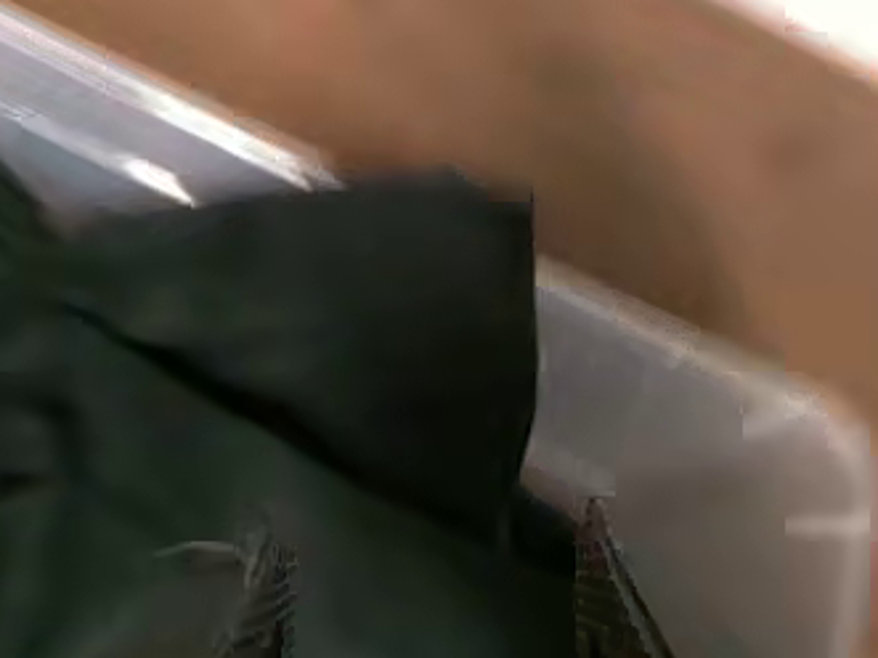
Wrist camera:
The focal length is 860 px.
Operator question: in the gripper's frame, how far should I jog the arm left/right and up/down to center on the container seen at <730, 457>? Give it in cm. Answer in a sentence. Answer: Move the gripper 9.9 cm to the right and 11.4 cm down.
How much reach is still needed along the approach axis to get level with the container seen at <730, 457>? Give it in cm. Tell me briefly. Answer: About 16.6 cm along the axis.
